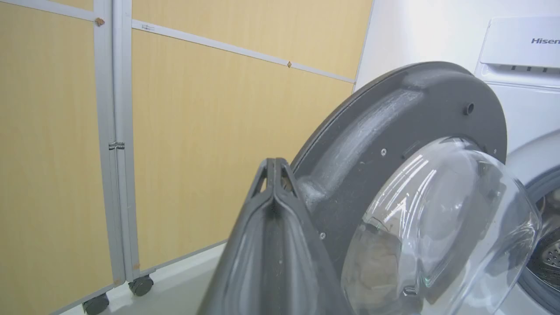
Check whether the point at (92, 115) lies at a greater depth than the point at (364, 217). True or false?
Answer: true
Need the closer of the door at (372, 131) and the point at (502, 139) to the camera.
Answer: the door at (372, 131)
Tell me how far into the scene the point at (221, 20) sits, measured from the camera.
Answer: 22.9 in
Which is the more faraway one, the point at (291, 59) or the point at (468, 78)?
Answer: the point at (291, 59)
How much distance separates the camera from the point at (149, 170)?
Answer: 22.7 in
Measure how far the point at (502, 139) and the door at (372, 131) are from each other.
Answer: 11.1 in
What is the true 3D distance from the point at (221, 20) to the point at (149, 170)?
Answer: 18.0 in
